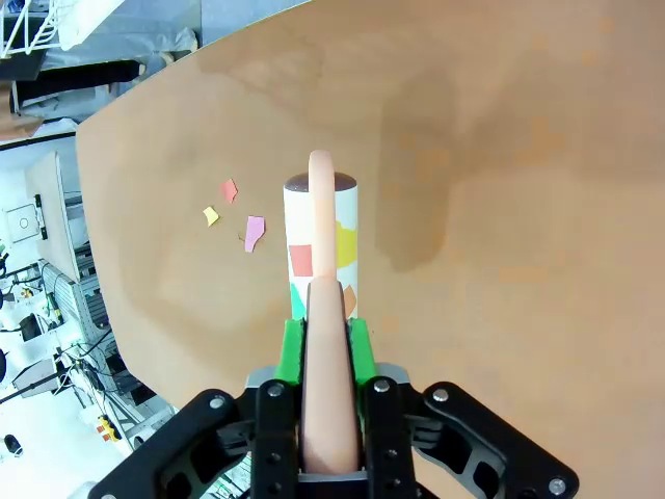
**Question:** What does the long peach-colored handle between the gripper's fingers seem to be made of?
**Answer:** It seems to be made of smooth plastic.

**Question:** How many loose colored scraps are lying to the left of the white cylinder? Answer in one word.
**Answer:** Three

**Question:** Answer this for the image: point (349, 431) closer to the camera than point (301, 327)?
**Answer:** yes

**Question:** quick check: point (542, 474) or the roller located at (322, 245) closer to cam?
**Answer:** point (542, 474)

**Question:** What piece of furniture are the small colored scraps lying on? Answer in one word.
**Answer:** Table

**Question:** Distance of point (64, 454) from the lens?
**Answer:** 259.5 cm

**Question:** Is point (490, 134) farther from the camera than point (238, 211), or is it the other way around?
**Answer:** point (238, 211)

